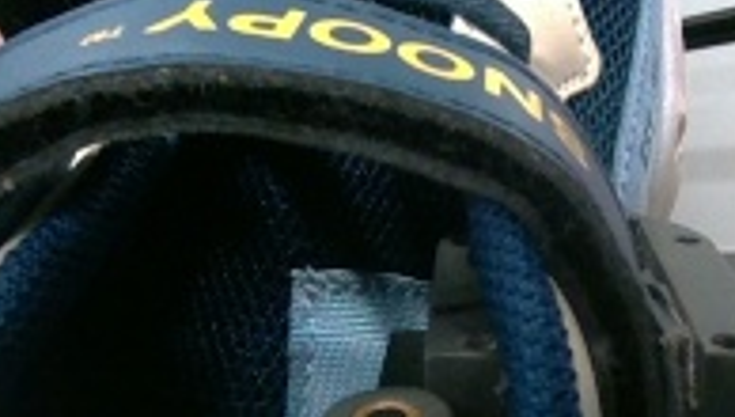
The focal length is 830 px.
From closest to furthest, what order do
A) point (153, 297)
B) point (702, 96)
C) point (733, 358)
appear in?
point (733, 358), point (153, 297), point (702, 96)

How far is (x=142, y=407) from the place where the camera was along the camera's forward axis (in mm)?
106

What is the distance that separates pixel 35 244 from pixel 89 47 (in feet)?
0.07

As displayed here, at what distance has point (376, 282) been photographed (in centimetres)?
11.7

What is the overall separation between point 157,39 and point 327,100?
1.5 cm

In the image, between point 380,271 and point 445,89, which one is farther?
point 380,271

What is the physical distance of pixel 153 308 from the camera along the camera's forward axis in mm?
108

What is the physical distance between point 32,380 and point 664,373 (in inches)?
2.55

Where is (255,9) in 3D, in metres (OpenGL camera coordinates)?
(-0.010, 0.018, -0.078)

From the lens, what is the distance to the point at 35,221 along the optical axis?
8.8cm

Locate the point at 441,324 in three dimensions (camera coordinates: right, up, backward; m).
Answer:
(0.008, -0.012, -0.082)

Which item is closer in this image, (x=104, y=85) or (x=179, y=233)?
(x=104, y=85)

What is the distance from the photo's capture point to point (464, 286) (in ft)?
0.29

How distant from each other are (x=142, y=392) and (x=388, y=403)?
1.75 inches

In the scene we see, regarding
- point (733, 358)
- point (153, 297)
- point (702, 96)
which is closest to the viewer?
point (733, 358)

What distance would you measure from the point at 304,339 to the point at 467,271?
30 millimetres

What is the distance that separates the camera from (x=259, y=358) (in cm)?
11.3

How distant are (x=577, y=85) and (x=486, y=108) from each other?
0.186ft

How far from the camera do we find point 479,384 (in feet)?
0.25

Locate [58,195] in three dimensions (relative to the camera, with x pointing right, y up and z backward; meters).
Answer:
(-0.030, 0.001, -0.088)

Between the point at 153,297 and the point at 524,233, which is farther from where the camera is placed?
the point at 153,297

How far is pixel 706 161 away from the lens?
1.84 m

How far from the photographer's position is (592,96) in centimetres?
12.5
